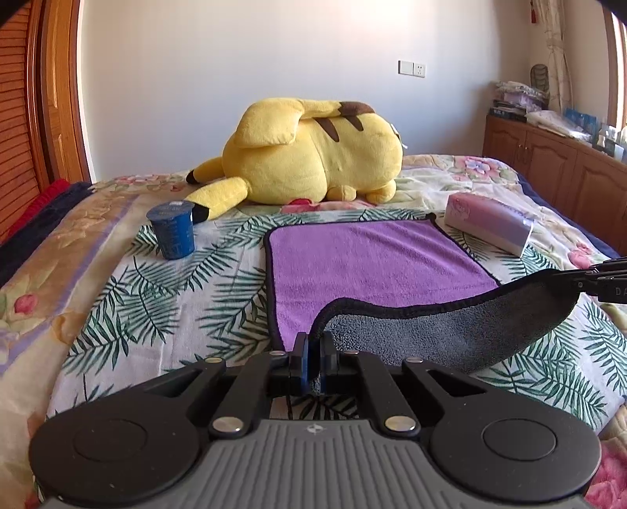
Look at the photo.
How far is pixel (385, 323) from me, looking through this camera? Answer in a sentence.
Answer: The distance from the camera to pixel (385, 323) comes out to 179 millimeters.
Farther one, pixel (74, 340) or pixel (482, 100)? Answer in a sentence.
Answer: Comparing pixel (482, 100) and pixel (74, 340), the more distant object is pixel (482, 100).
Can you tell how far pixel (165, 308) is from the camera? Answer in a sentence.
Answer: The camera sees pixel (165, 308) at a depth of 288 millimeters.
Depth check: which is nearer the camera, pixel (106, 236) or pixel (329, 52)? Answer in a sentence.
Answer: Out of pixel (106, 236) and pixel (329, 52), closest to the camera is pixel (106, 236).
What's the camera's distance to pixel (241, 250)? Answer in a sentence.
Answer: Along the camera's viewing axis, pixel (241, 250) is 393 millimeters out.
